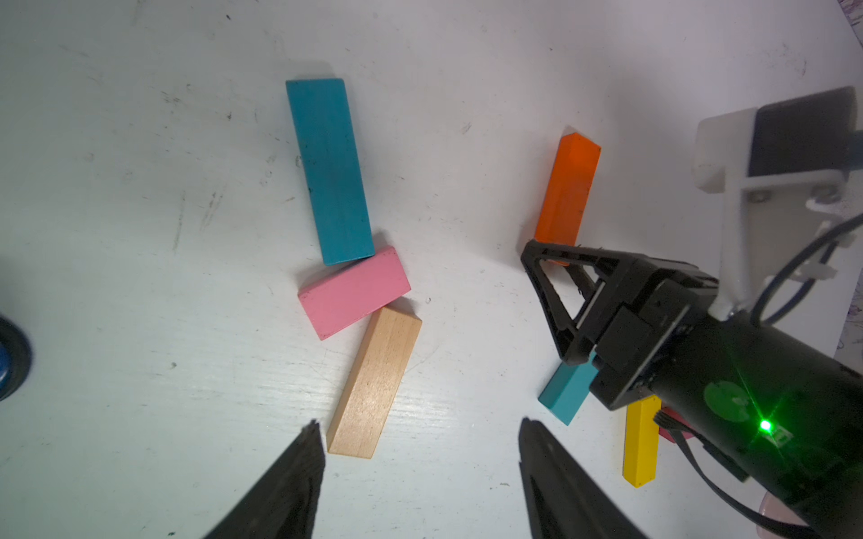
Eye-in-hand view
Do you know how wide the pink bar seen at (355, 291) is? 2.8 centimetres
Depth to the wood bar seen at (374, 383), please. 18.5 centimetres
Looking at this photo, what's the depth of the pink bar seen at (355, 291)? 17.3 centimetres
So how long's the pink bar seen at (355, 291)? 5.8 centimetres
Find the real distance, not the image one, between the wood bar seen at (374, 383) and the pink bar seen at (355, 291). 5.6 centimetres
